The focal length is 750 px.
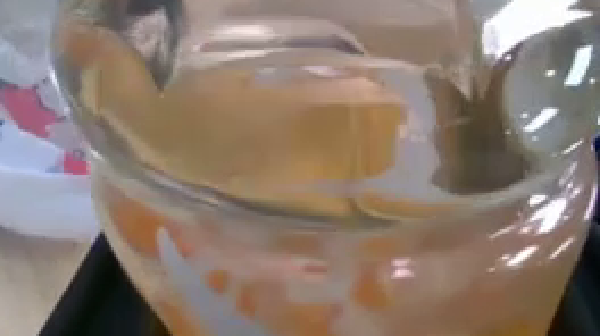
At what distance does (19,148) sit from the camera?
0.328 metres

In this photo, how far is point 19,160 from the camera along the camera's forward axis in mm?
329

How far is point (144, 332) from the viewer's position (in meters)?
0.088

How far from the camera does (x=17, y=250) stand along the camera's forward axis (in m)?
0.377

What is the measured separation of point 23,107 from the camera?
46.6 cm
